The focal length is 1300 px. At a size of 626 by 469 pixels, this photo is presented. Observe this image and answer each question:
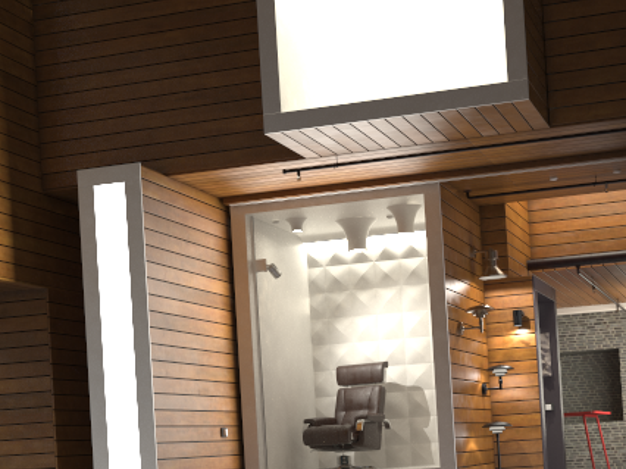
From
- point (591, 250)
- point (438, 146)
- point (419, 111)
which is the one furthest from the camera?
point (591, 250)

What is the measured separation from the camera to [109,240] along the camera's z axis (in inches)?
425

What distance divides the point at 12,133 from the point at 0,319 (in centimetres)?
162

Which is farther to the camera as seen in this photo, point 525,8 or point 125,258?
point 125,258

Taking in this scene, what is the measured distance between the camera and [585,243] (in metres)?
14.4

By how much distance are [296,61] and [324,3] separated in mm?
1048

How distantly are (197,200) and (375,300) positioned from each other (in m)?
2.58

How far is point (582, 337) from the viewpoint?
2057cm

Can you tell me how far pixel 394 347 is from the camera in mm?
13401

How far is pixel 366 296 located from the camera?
1358 cm

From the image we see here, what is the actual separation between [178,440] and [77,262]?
7.04 feet

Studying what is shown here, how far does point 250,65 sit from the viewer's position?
1112cm

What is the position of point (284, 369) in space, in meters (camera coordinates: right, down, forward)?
(-0.29, 1.33, 12.85)

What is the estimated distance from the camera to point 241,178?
1148 cm

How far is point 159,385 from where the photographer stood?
10622 millimetres

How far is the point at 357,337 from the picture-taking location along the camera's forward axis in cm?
1357

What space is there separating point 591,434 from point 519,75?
12094 millimetres

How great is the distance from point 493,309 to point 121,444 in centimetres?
368

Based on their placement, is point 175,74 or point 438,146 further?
point 175,74

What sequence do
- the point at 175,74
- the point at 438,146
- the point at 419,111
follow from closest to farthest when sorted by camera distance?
the point at 419,111
the point at 438,146
the point at 175,74

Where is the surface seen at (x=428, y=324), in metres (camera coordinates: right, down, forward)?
(1.18, 0.91, 13.34)

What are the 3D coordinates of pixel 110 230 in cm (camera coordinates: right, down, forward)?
(-163, -2, 1080)

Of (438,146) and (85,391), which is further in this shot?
(85,391)
